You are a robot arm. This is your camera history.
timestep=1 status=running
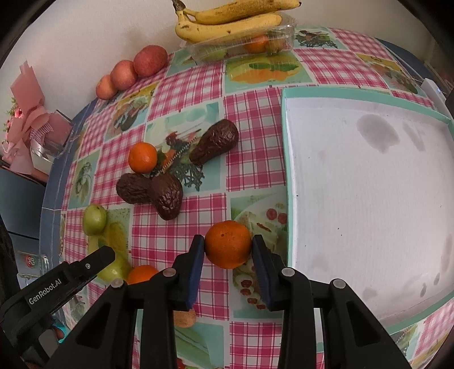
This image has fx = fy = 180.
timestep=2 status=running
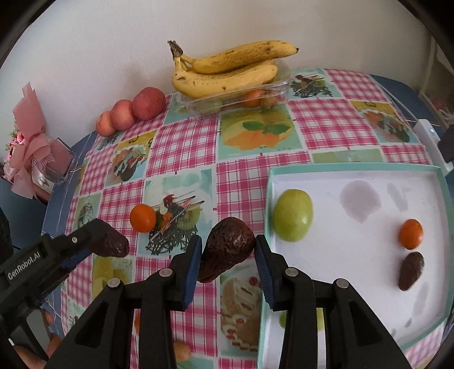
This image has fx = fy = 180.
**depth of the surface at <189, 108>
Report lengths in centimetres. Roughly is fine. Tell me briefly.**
Roughly 25 cm from the viewpoint.

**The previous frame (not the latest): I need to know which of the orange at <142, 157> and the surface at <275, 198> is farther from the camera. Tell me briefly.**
That's the orange at <142, 157>.

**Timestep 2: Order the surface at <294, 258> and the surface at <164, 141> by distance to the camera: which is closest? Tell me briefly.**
The surface at <294, 258> is closest.

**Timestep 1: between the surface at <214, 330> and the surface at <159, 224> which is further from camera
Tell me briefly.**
I think the surface at <159, 224>.

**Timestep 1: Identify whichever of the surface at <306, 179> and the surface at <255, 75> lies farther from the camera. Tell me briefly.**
The surface at <255, 75> is farther.

